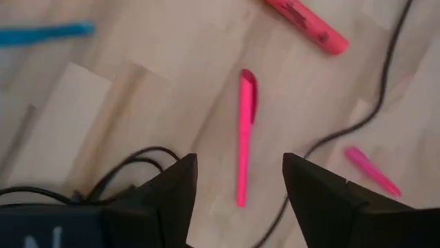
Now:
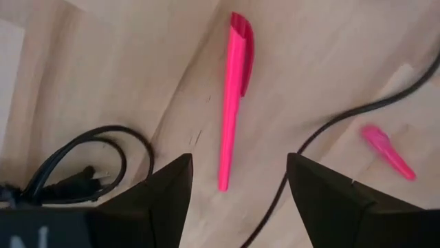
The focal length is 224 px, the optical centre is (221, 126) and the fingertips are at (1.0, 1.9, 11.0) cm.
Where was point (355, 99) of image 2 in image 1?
[331, 127]
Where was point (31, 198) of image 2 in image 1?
[86, 204]
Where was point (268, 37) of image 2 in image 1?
[266, 84]
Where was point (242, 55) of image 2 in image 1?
[250, 94]
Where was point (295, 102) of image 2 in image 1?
[290, 129]
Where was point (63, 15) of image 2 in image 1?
[137, 75]
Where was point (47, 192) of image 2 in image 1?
[99, 203]
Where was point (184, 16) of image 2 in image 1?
[212, 72]
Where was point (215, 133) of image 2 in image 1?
[233, 155]
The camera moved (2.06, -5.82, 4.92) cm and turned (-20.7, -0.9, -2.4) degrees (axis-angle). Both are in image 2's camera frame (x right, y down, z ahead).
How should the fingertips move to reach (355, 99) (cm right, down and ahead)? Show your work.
Same point in image 1: (331, 127)
Lens distortion: small
With the camera's turn undone = (331, 127) rotated by (20.7, 0.9, 2.4) degrees = (344, 47)
Shift in y = 47 - 99 = -52 px
Pixels from centre = 47 - 126 = -79 px
Depth = (focal length × move down - pixels from centre × move ahead) / shift = (224 × (-5.82) - (-79) × 4.92) / (-52) = (-1303.68 - (-388.68)) / (-52) = -915 / (-52) = 17.6 cm
Right of the camera = (x - centre x) × depth / focal length = (355 - 221) × 17.6 / 224 = 10.5 cm
Down from the camera = (y - centre y) × depth / focal length = (99 - 126) × 17.6 / 224 = -2.1 cm
Offset = (right, down, depth) - fingertips = (10.5, -2.1, 17.6) - (1.0, 1.9, 11.0) = (9.5, -4.0, 6.6) cm
Would closing now pinch that exact spot? no
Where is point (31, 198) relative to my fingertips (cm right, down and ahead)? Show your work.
Same point in image 1: (86, 204)
Lens distortion: small
With the camera's turn undone = (86, 204) rotated by (20.7, 0.9, 2.4) degrees = (96, 115)
Shift in y = 115 - 198 = -83 px
Pixels from centre = 115 - 126 = -11 px
Depth = (focal length × move down - pixels from centre × move ahead) / shift = (224 × (-5.82) - (-11) × 4.92) / (-83) = (-1303.68 - (-54.12)) / (-83) = -1249.56 / (-83) = 15.1 cm
Right of the camera ≈ -13.0 cm
Down from the camera ≈ 4.9 cm
Offset = (right, down, depth) - fingertips = (-13.0, 4.9, 15.1) - (1.0, 1.9, 11.0) = (-14.0, 3.0, 4.1) cm
Would closing now pinch that exact spot? no
